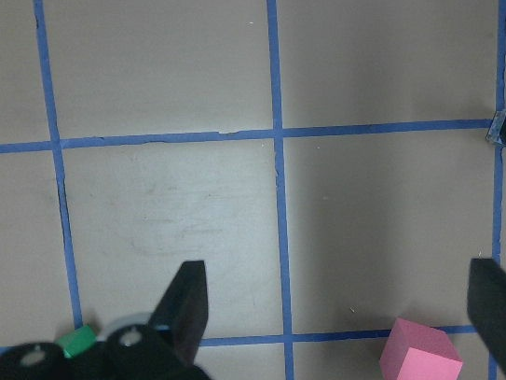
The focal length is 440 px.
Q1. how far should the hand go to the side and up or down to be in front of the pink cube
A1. 10.0 cm right, 21.8 cm down

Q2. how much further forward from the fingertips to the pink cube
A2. 25.0 cm

